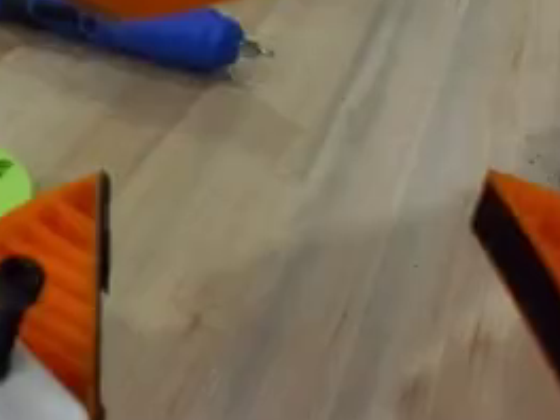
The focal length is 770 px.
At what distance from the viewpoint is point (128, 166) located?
18.05 inches

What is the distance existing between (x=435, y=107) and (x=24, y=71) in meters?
0.295

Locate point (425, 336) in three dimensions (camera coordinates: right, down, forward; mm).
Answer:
(69, 62, 409)

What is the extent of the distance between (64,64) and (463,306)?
0.992 feet

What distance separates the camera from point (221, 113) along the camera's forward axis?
0.525m

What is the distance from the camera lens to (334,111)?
0.554 m

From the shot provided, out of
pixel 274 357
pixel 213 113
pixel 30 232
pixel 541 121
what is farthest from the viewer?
pixel 541 121

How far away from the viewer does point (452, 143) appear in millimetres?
553

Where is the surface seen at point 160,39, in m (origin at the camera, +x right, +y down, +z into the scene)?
(-0.082, -0.119, 0.529)

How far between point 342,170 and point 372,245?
0.066 meters

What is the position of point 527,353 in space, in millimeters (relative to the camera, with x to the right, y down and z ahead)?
(117, 69, 417)

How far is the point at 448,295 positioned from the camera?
436 mm

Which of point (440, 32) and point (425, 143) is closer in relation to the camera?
point (425, 143)

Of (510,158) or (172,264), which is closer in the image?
(172,264)

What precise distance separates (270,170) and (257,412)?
0.177 m

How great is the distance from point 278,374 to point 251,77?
0.864ft

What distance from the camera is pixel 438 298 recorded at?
43.3cm

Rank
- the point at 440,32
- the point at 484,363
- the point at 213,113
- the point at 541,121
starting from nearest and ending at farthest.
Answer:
the point at 484,363
the point at 213,113
the point at 541,121
the point at 440,32

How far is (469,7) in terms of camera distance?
0.739 metres

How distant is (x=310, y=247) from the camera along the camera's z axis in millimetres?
441

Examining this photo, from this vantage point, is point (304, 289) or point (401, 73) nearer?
point (304, 289)

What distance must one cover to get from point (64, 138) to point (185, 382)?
7.46 inches

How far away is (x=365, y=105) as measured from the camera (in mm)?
570
